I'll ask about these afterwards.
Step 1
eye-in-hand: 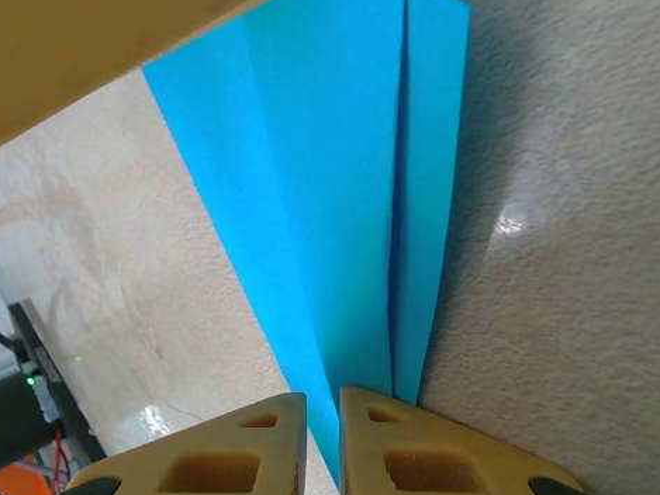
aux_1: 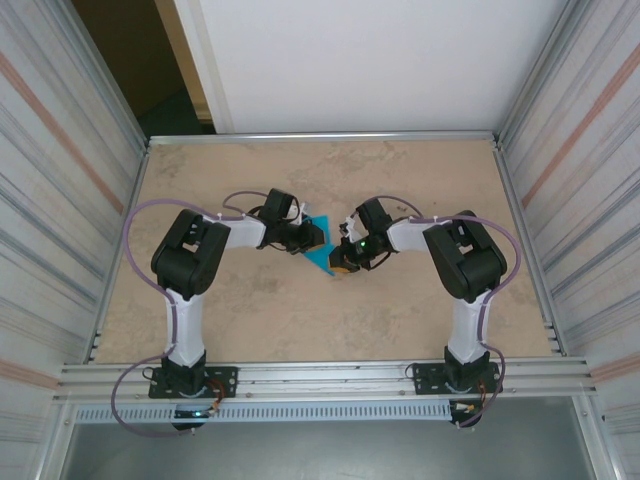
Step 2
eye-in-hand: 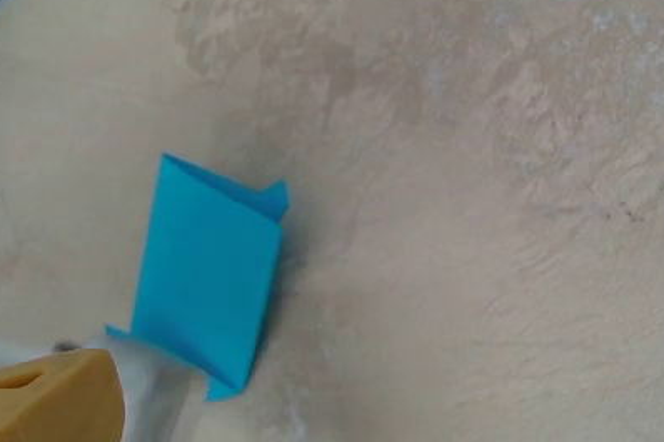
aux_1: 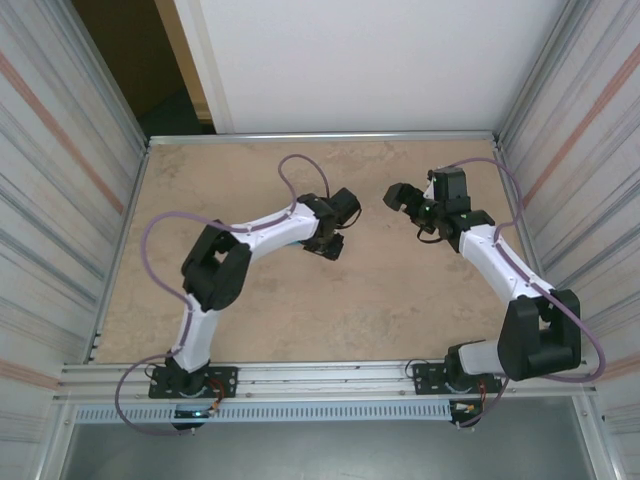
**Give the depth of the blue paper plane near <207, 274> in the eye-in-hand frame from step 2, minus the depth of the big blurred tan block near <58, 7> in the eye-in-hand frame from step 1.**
30.3 centimetres

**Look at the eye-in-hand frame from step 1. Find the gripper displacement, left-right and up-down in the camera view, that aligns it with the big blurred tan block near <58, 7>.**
Left 2.2 centimetres, up 6.7 centimetres

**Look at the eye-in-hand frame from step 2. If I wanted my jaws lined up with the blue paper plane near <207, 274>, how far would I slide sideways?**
Left 11.1 centimetres

